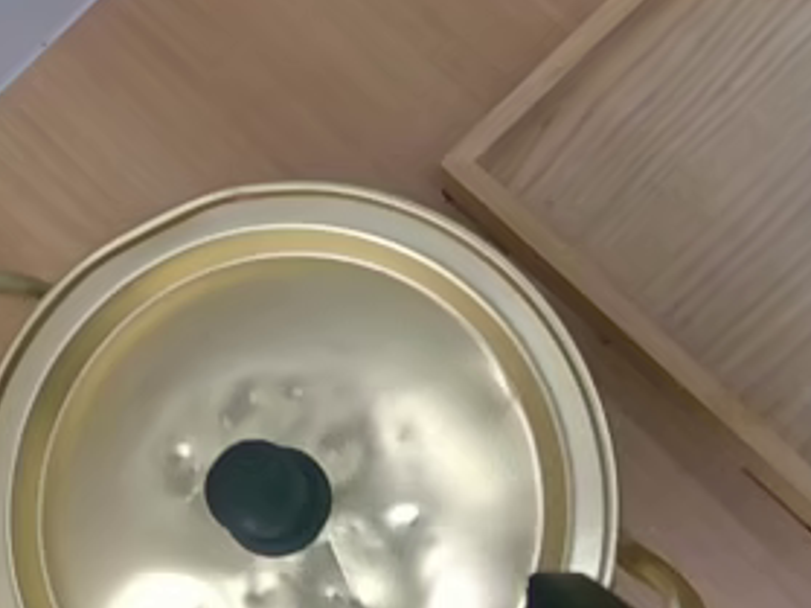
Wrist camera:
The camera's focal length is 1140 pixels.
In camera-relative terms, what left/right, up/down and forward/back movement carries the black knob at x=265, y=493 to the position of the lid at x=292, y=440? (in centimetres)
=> right by 0.5, up by 1.0, forward by 2.6
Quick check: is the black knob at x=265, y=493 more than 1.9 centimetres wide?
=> Yes.
